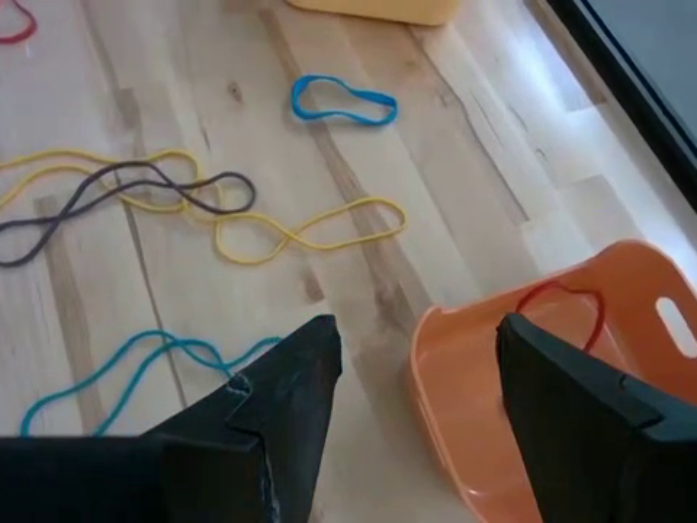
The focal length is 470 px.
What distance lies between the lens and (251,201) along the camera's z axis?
0.287m

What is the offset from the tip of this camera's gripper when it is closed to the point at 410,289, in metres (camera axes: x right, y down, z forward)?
(0.018, -0.001, 0.168)

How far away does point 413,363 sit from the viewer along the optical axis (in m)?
0.200

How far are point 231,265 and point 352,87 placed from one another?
149mm

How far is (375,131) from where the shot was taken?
1.039 ft

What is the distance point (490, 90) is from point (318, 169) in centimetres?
14.7

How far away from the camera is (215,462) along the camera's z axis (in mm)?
44

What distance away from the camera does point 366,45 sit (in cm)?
34.5

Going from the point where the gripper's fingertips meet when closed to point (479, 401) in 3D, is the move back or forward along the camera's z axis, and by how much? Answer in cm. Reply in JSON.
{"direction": "forward", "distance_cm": 14.5}

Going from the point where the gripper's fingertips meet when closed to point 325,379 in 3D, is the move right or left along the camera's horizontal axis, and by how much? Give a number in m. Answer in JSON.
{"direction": "left", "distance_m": 0.022}

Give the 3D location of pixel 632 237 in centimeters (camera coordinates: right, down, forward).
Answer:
(19.3, -1.6, 30.7)

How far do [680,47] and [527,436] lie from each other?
2.229m

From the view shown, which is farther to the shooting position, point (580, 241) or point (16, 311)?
point (580, 241)

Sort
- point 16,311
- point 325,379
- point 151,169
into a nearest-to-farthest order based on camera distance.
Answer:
1. point 325,379
2. point 16,311
3. point 151,169

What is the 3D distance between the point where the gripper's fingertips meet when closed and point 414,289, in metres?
0.170

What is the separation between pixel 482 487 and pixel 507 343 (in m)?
0.174

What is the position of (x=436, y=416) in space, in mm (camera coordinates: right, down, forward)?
(47, 82, 247)

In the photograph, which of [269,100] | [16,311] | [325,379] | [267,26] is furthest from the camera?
[267,26]

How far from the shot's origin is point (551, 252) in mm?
296

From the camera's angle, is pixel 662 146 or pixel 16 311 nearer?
pixel 16 311

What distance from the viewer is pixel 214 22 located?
0.337 metres

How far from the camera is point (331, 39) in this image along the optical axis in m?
0.343

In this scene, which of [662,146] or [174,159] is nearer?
[174,159]

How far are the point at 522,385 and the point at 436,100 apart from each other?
11.07 inches

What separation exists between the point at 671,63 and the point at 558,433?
7.026 ft

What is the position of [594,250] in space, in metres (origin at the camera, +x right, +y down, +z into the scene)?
(0.162, -0.007, 0.300)

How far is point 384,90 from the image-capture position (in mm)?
331
